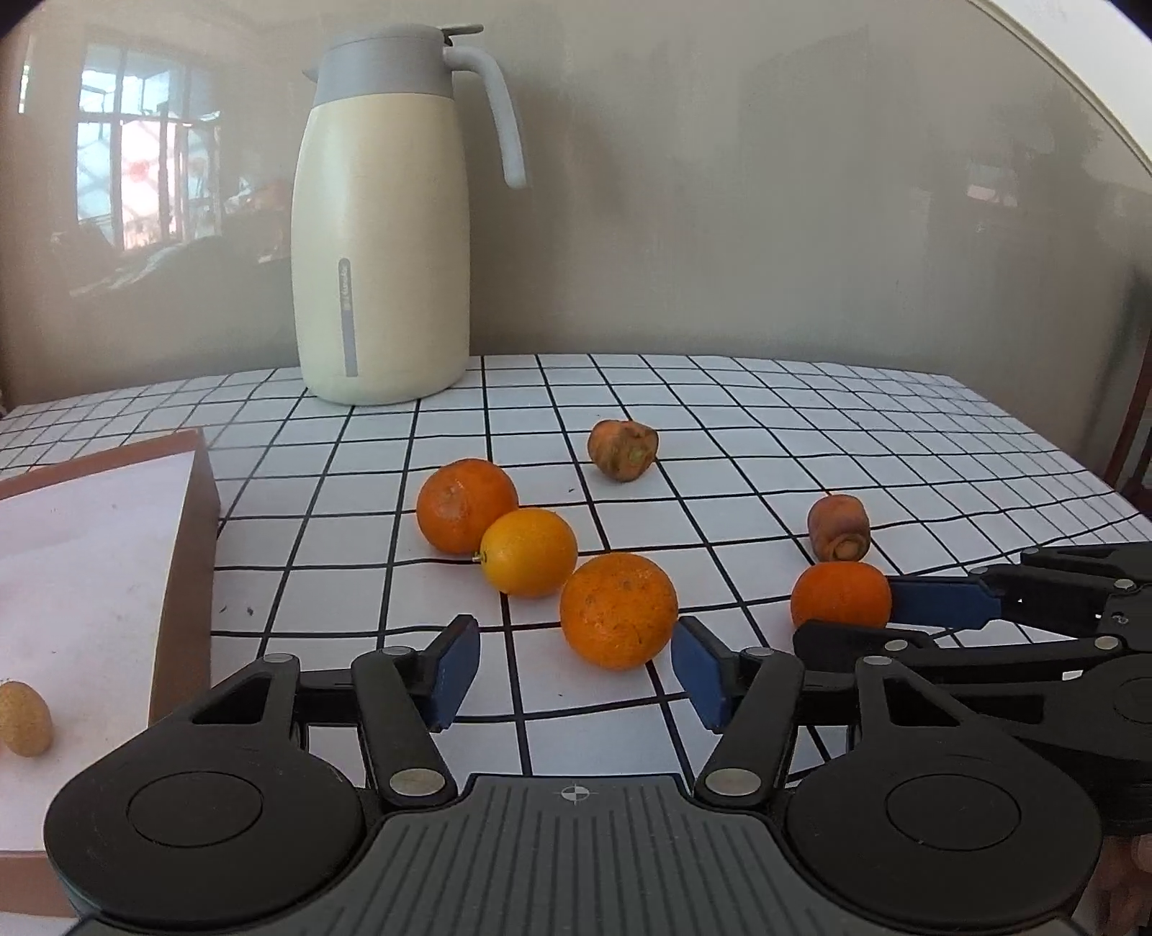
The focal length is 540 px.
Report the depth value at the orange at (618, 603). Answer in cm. Roughly 17 centimeters.
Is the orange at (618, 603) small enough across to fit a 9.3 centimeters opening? Yep.
